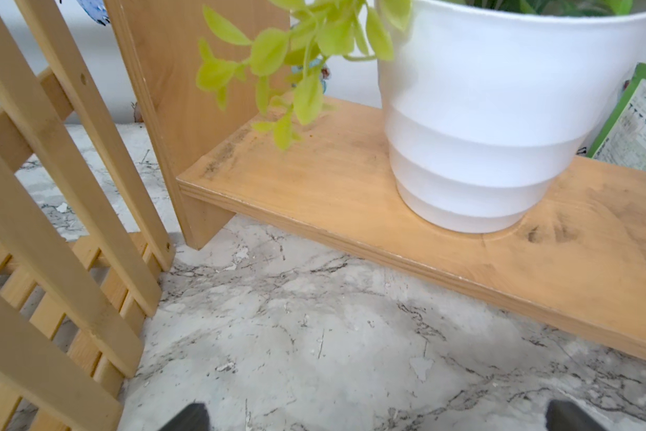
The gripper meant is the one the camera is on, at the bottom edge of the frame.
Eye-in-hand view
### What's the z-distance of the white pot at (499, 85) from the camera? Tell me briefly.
Close to 136 mm.

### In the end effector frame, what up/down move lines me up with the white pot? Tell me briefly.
Moving 72 mm up aligns it.

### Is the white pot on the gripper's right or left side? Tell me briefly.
My answer: right.

